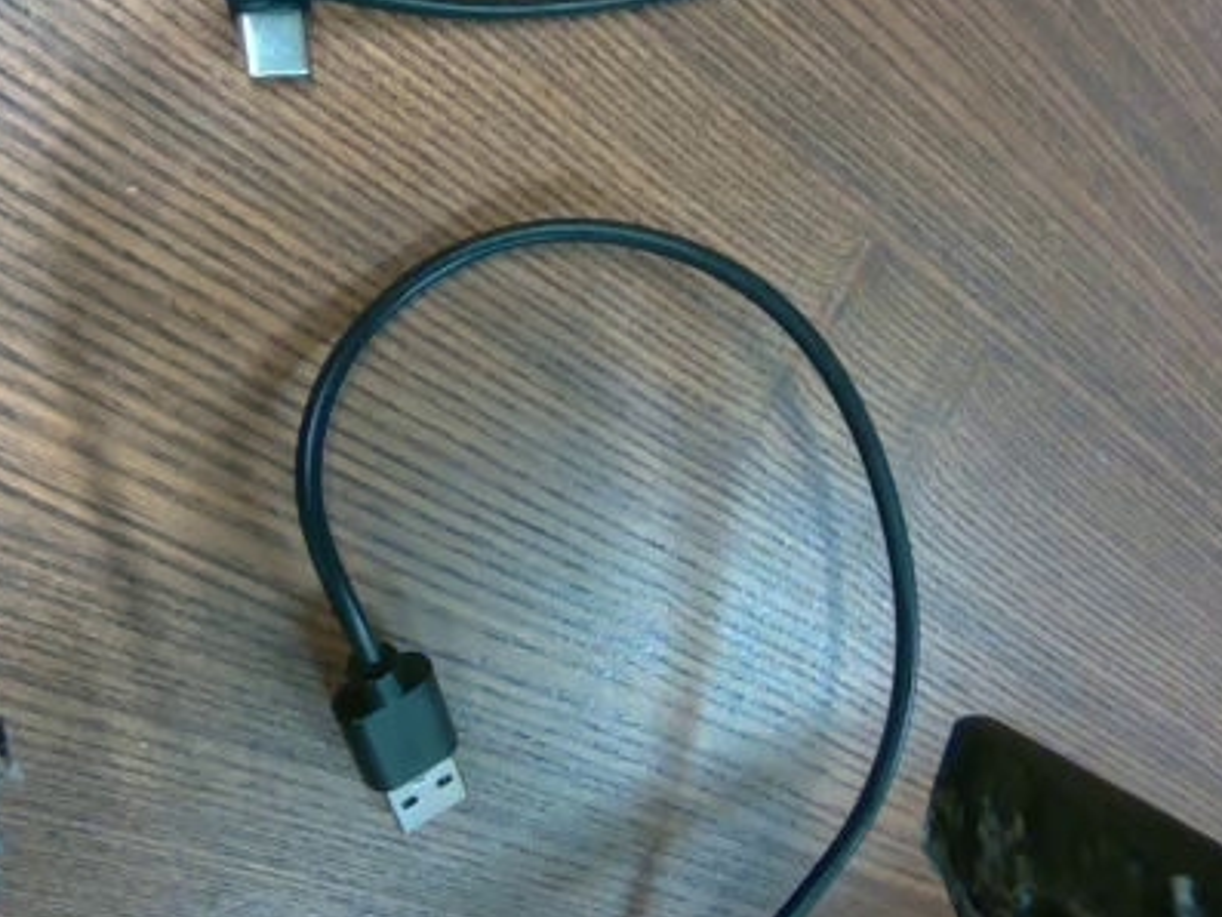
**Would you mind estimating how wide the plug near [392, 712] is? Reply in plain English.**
About 0.6 inches across.

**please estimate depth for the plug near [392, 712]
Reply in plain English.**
Close to 5.6 inches.

